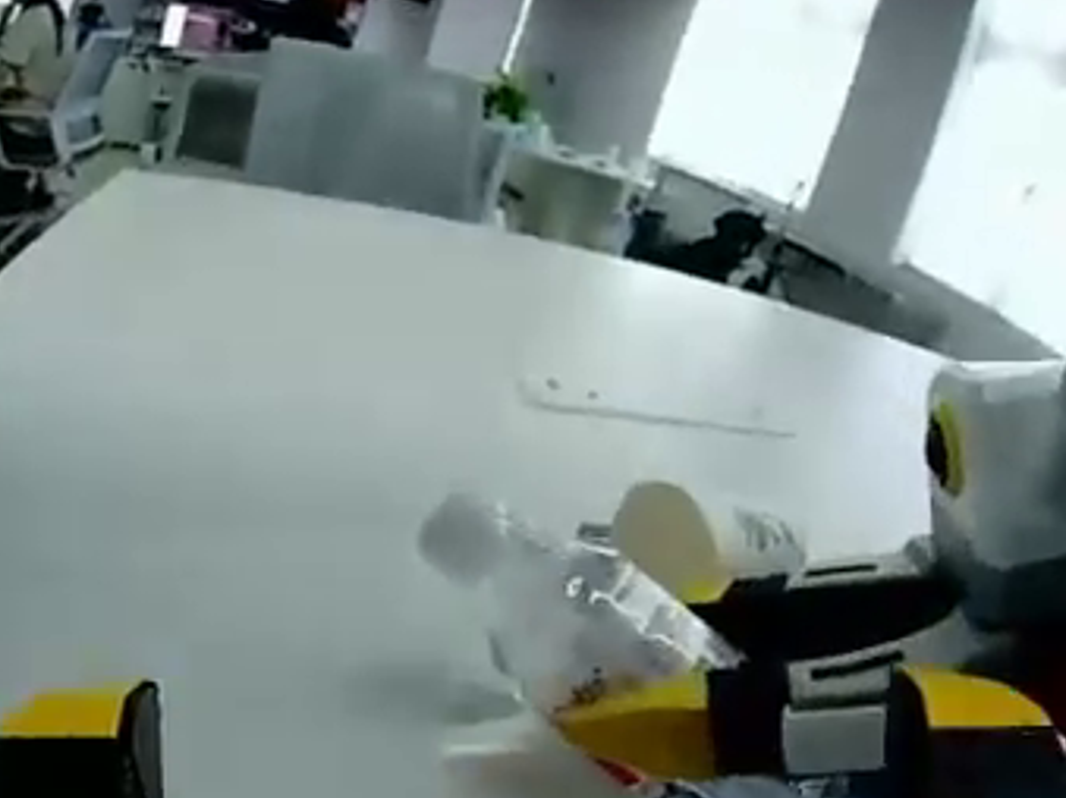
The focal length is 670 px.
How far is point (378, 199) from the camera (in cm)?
118.4
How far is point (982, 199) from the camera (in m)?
2.171
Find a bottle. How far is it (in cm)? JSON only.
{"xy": [580, 629], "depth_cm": 19.4}
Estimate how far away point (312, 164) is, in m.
1.114
